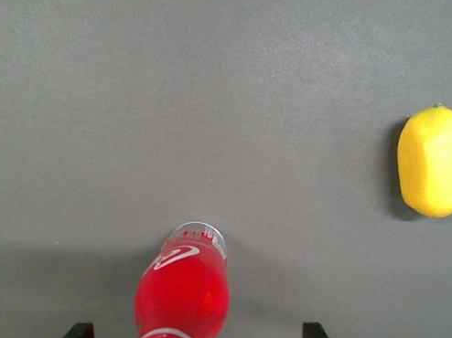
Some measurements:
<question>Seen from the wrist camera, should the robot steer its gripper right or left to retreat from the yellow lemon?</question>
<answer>left</answer>
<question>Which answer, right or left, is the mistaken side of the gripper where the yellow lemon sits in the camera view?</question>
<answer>left</answer>
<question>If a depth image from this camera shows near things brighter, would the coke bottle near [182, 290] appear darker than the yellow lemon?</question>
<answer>no</answer>
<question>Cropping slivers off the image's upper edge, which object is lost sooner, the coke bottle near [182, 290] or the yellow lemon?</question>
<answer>the yellow lemon</answer>
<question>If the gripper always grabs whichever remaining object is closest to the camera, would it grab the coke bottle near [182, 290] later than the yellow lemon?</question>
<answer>no</answer>
